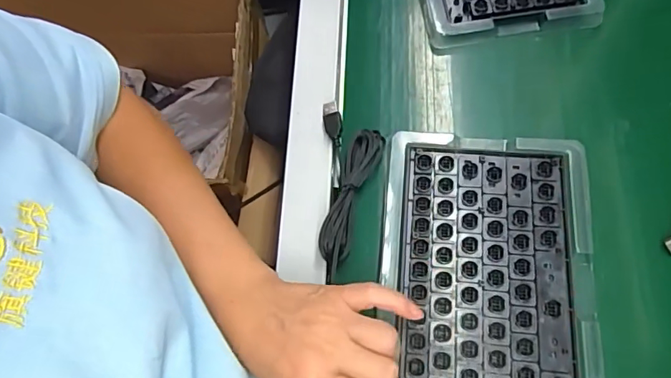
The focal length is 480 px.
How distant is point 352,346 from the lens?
0.988 feet

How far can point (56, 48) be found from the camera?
1.062ft

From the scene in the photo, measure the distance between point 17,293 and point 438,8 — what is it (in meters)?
0.407

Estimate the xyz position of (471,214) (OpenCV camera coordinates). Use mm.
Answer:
(106, 20, 378)

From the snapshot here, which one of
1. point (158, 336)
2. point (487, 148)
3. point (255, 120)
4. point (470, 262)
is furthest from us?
point (255, 120)

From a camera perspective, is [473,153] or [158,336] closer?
[158,336]

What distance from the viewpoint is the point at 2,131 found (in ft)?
0.777

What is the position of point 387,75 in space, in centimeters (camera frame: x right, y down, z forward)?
(4.8, -10.5, 44.7)

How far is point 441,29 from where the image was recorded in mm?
447

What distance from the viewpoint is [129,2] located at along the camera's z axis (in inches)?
37.28

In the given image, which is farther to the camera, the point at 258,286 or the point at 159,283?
the point at 258,286

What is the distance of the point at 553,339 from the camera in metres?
0.341

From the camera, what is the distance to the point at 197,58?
42.52 inches

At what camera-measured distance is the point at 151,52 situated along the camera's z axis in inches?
42.20

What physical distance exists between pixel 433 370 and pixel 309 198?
0.177 metres

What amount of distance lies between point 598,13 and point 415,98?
186mm

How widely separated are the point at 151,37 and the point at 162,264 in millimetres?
895

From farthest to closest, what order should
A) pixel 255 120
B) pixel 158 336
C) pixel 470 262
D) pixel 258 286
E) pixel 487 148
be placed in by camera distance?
pixel 255 120
pixel 487 148
pixel 470 262
pixel 258 286
pixel 158 336

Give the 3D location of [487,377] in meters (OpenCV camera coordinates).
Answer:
(0.106, 0.132, 0.337)

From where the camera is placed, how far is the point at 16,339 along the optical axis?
204 millimetres

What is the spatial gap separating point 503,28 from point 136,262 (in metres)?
0.378

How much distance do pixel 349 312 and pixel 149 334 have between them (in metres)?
0.123

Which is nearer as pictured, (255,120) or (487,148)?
(487,148)
